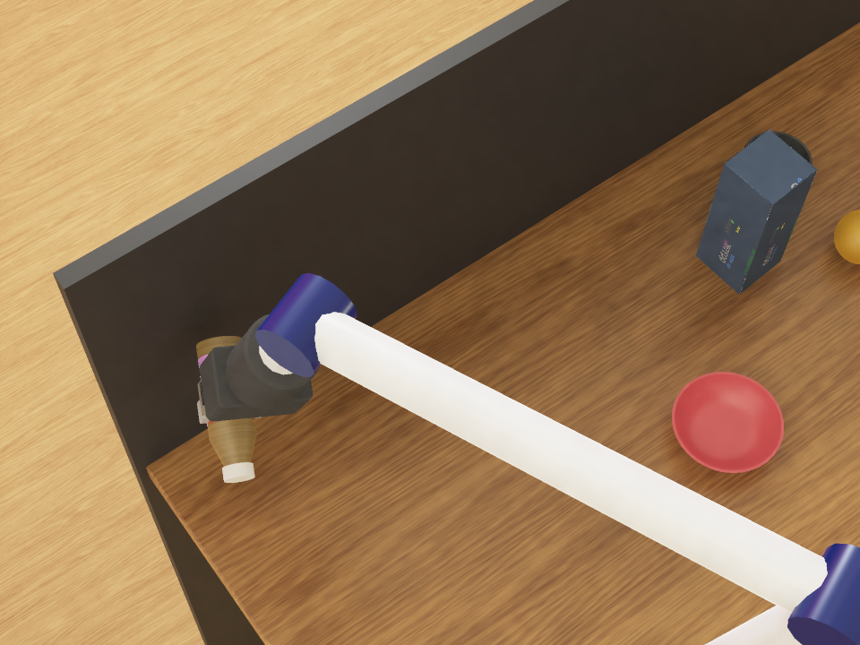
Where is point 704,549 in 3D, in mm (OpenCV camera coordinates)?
(192, 159, 1049)

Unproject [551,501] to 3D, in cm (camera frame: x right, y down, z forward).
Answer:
(13.1, 19.3, 162.1)

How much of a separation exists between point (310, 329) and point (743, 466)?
636mm

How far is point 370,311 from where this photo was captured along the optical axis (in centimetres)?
169.4

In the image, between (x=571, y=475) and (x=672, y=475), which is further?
(x=672, y=475)

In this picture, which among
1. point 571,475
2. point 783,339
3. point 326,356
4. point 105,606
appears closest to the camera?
point 571,475

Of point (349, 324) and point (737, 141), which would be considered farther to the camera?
point (737, 141)

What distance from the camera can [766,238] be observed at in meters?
1.660

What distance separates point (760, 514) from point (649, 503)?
0.590m

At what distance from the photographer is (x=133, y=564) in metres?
2.449

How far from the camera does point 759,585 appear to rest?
3.391 ft

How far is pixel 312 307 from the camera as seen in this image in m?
1.191

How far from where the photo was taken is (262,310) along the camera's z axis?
1537 millimetres

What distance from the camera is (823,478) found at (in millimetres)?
1637

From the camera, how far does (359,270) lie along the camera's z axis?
1604 millimetres

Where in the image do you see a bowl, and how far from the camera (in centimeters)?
[727,422], 166.5 centimeters

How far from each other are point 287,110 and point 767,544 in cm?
201.6

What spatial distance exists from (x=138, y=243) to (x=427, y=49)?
174.7cm
